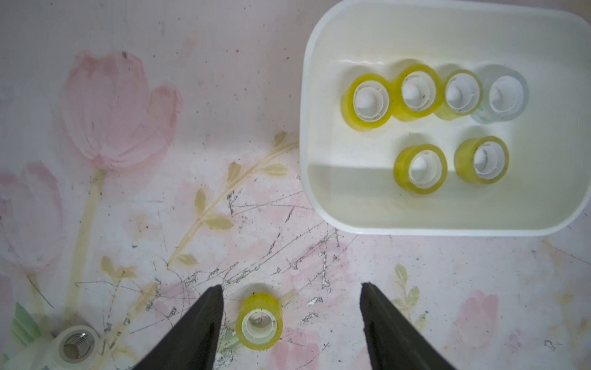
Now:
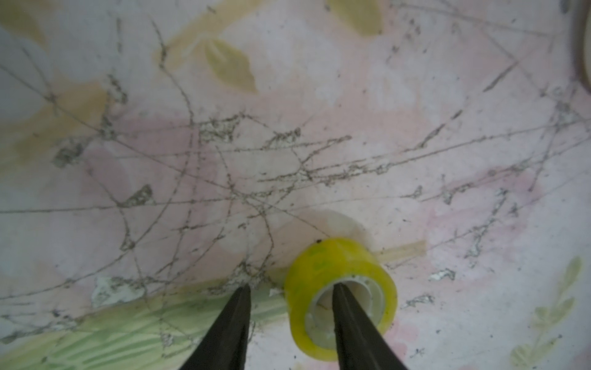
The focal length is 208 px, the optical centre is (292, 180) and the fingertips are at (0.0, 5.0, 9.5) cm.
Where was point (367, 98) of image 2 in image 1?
[238, 247]
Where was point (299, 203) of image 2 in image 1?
[229, 294]
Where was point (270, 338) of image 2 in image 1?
[242, 356]
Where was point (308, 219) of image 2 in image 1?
[235, 298]
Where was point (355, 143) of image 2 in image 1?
[241, 263]
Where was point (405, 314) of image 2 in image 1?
[305, 327]
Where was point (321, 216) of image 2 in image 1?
[240, 295]
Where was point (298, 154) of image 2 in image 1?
[220, 276]
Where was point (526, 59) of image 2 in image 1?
[297, 203]
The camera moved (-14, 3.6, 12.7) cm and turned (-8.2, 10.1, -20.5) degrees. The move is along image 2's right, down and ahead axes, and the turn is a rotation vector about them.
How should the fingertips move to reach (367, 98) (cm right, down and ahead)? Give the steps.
Same point in image 1: (238, 247)
Lens distortion: small
Without the rotation = (238, 247) rotated by (8.2, -10.1, 20.5) degrees = (183, 189)
Disparity in x = 183 - 367 = -184 px
Pixels from centre = 183 - 292 = -109 px
Depth = (focal length * move right - pixels from centre * move ahead) / disparity = (208 * (-14) - (-109) * 12.7) / (-184) = (-2912 - (-1384.3)) / (-184) = -1527.7 / (-184) = 8.3 cm
Right of the camera ~ 3.0 cm
Down from the camera ~ -3.1 cm
From the fingertips = (right, down, depth) - fingertips = (3.0, -3.1, 8.3) - (0.0, 5.0, 9.5) = (3.0, -8.1, -1.2) cm
Between the fingers? no
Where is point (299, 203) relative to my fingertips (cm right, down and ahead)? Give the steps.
Same point in image 1: (229, 294)
Lens distortion: small
Without the rotation = (229, 294) rotated by (8.2, -10.1, 20.5) degrees = (159, 231)
Disparity in x = 159 - 299 = -140 px
Pixels from centre = 159 - 292 = -133 px
Depth = (focal length * move right - pixels from centre * move ahead) / disparity = (208 * (-14) - (-133) * 12.7) / (-140) = (-2912 - (-1689.1)) / (-140) = -1222.9 / (-140) = 8.7 cm
Right of the camera = (x - centre x) * depth / focal length = (299 - 292) * 8.7 / 208 = 0.3 cm
Down from the camera = (y - centre y) * depth / focal length = (203 - 180) * 8.7 / 208 = 1.0 cm
From the fingertips = (right, down, depth) - fingertips = (0.3, 1.0, 8.7) - (0.0, 5.0, 9.5) = (0.3, -4.0, -0.8) cm
Between the fingers? no
